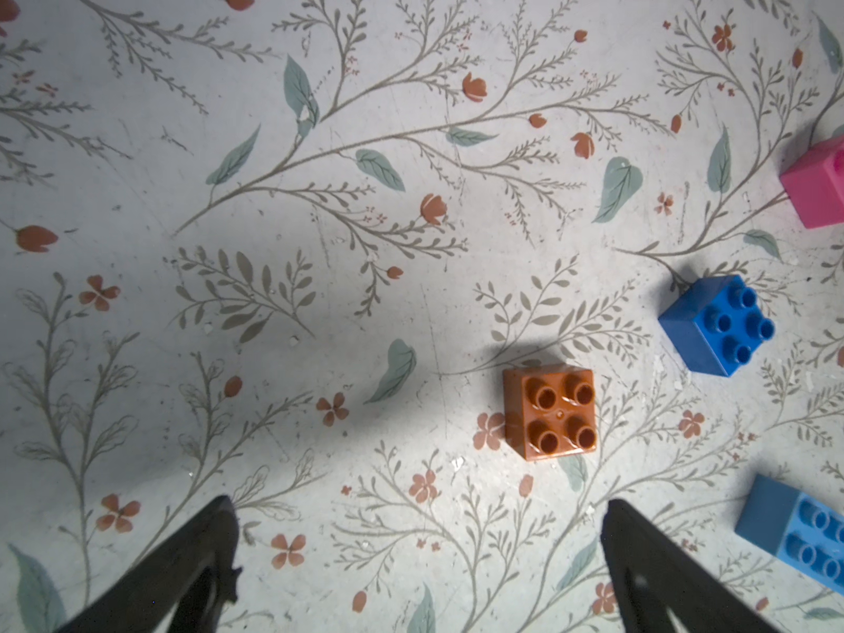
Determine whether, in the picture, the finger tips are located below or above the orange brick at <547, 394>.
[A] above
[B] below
B
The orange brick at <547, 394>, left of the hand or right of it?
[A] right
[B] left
A
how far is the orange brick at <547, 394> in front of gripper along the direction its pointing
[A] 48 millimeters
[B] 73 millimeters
A
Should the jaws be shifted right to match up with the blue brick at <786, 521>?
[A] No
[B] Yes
B
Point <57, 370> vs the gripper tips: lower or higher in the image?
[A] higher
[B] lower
A
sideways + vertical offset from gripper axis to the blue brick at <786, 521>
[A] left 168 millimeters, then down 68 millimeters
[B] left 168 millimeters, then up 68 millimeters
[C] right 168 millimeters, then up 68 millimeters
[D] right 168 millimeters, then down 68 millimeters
D
